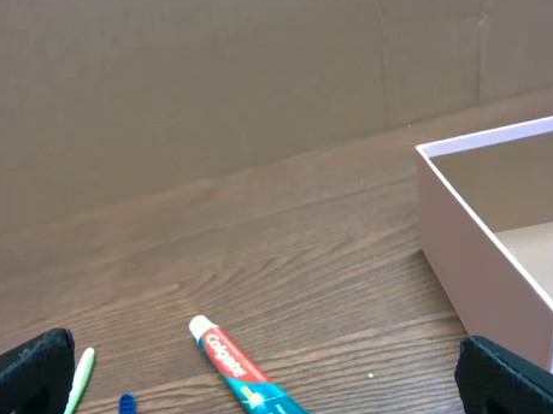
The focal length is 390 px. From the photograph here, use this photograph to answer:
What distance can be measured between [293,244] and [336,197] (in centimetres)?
9.8

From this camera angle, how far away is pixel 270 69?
54.2 centimetres

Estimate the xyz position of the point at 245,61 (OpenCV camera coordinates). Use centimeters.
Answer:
(-4.3, -19.8, 53.3)

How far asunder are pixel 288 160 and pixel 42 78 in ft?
1.16

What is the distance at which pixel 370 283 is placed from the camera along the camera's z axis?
1.109 feet

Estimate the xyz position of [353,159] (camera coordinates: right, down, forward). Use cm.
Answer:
(10.8, -6.7, 55.3)

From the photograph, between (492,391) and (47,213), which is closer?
(492,391)

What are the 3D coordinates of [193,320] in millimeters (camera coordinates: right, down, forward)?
(-71, 97, 330)

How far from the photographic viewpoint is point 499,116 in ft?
1.84

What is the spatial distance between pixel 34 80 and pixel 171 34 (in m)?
0.19

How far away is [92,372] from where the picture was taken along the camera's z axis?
323 mm

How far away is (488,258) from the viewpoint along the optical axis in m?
0.21

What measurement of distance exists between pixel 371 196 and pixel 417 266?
0.13 metres

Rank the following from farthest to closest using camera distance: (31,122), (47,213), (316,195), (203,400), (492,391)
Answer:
(47,213)
(31,122)
(316,195)
(203,400)
(492,391)

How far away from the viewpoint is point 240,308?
348mm

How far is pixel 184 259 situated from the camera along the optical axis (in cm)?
43.9

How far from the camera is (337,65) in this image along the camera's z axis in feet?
1.81

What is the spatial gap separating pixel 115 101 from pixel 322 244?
0.35 m

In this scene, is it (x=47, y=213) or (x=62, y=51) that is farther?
(x=47, y=213)

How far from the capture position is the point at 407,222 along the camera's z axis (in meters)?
0.40

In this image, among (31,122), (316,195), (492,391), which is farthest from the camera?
(31,122)

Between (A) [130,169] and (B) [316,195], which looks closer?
(B) [316,195]

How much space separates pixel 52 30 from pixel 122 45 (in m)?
0.09
